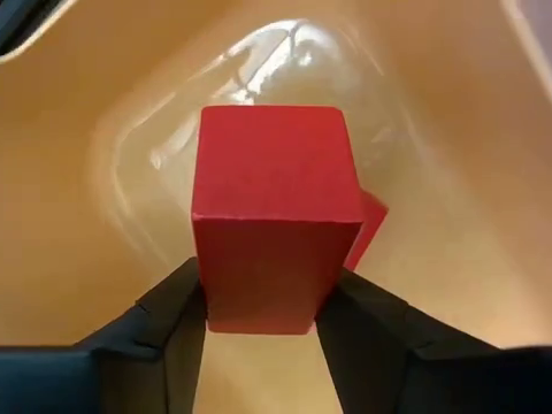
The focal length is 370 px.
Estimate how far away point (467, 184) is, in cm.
17.6
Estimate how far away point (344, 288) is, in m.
0.083
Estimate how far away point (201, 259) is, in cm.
7.6
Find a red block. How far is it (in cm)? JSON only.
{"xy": [270, 219], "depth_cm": 6.5}
